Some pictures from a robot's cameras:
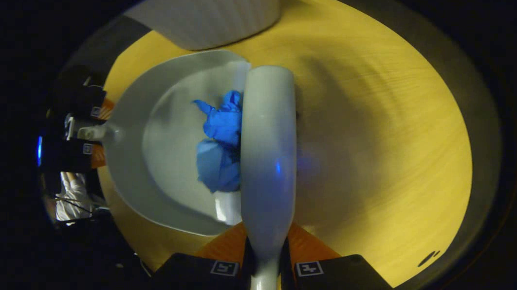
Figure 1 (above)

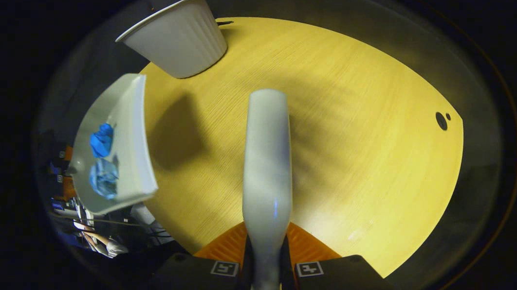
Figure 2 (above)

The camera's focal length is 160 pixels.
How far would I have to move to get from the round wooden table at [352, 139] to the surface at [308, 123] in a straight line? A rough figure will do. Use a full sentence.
As the crow flies, the round wooden table at [352, 139] to the surface at [308, 123] is 6 cm.
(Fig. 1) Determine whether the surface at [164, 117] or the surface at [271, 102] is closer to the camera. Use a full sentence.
Between the surface at [164, 117] and the surface at [271, 102], the one more in the foreground is the surface at [271, 102].
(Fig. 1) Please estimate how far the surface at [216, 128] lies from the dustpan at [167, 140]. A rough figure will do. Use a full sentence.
As the crow flies, the surface at [216, 128] to the dustpan at [167, 140] is 9 cm.
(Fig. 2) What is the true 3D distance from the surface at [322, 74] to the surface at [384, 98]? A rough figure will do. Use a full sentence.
The distance of the surface at [322, 74] from the surface at [384, 98] is about 10 cm.
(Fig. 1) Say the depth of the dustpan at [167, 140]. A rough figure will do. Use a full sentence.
The z-distance from the camera to the dustpan at [167, 140] is 17 cm.
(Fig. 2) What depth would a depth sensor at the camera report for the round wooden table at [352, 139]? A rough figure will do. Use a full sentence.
In camera coordinates, the round wooden table at [352, 139] has a depth of 15 cm.
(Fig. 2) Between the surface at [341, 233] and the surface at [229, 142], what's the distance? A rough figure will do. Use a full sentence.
The vector from the surface at [341, 233] to the surface at [229, 142] has a length of 19 cm.
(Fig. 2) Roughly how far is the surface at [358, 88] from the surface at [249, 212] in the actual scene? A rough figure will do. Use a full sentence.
Between the surface at [358, 88] and the surface at [249, 212], the distance is 21 cm.
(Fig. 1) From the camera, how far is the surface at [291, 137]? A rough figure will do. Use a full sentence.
The surface at [291, 137] is at a depth of 10 cm.
